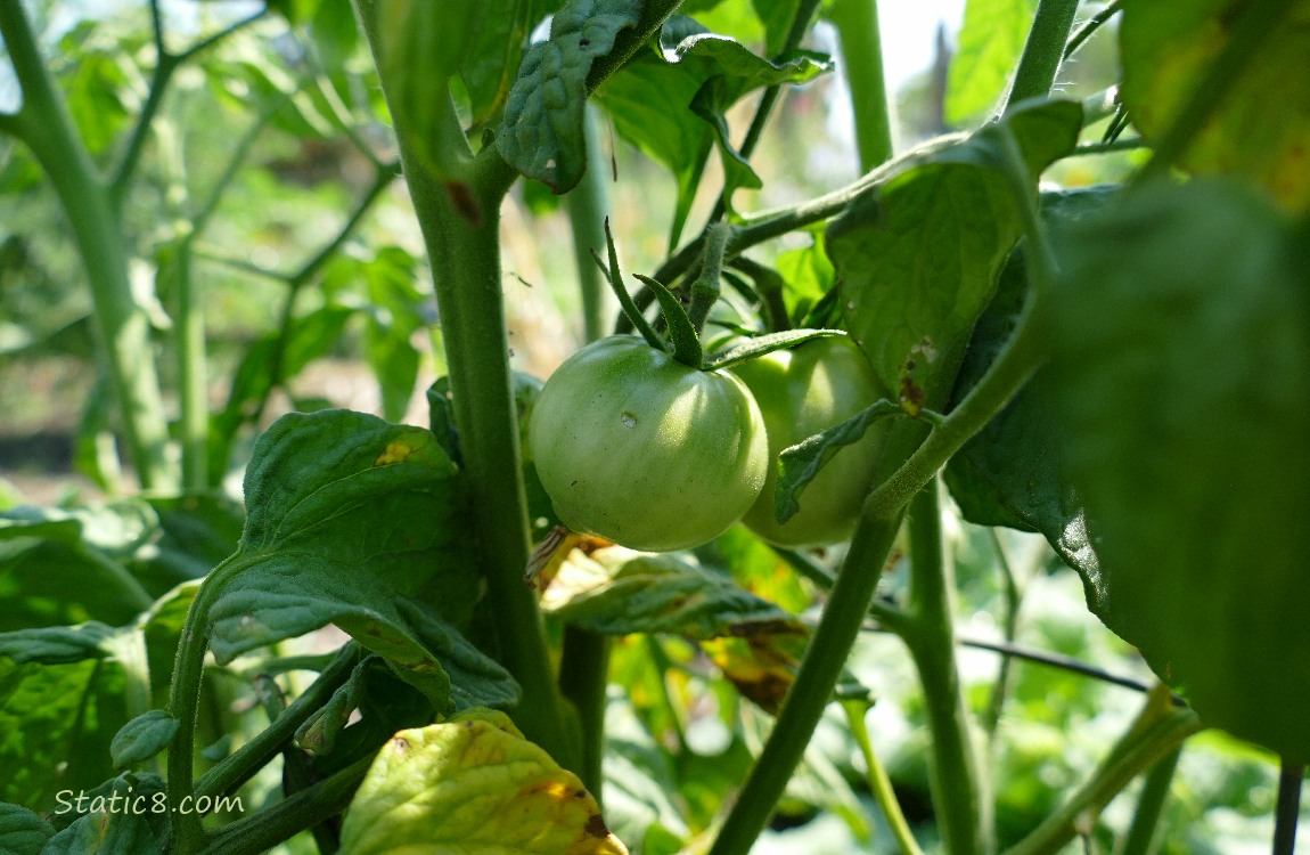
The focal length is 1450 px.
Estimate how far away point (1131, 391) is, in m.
0.18
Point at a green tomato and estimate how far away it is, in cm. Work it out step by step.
Pixel: (646, 446)
Edge pixels: (533, 407), (761, 486)
Apparent size = √((761 − 533)² + (486 − 407)²) = 241 px
Physical size ≈ 5.0 cm
Depth = focal length × physical size ÷ apparent size = 1450 × 5.0 ÷ 241 = 30.1 cm
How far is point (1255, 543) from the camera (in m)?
0.19
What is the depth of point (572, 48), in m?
0.27
